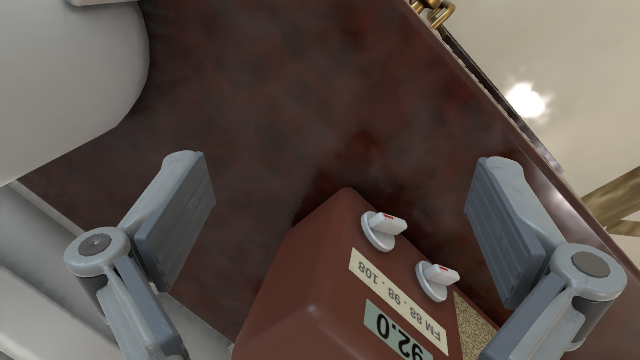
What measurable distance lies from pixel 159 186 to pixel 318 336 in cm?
14.7

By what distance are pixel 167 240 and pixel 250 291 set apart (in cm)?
36.5

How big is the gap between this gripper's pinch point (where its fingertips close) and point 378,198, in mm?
220

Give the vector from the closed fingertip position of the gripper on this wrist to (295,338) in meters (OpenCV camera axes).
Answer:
(-0.021, 0.097, 0.088)

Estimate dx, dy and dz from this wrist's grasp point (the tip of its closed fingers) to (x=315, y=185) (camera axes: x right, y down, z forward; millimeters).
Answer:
(-11, 5, 221)

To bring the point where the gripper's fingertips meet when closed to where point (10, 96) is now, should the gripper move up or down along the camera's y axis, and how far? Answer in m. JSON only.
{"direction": "up", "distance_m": 0.046}

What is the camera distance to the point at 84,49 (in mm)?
244

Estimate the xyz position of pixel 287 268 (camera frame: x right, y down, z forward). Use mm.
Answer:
(-26, 71, 294)

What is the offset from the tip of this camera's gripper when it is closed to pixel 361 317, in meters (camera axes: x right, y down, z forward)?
(0.020, 0.089, 0.100)

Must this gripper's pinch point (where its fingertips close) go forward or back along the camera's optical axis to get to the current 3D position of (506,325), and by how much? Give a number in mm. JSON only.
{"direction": "back", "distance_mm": 61}

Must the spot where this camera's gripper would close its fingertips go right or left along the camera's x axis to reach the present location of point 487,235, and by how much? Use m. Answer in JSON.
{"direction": "right", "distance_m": 0.047}

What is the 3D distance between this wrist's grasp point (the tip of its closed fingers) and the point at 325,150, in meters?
0.202

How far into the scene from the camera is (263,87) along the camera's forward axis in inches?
12.57

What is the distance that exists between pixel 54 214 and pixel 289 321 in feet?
1.368

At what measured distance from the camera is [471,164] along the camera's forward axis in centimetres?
31.5

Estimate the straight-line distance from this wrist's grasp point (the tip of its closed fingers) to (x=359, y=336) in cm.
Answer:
13.3

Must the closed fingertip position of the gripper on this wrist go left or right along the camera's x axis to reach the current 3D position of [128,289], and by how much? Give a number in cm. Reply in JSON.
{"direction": "left", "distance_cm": 5.1}

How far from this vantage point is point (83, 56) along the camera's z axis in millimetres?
243

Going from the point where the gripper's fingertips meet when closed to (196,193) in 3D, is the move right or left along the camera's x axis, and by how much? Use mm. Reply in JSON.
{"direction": "left", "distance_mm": 49}

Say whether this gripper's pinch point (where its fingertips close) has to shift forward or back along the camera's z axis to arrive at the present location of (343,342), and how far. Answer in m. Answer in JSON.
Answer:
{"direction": "forward", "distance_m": 0.083}
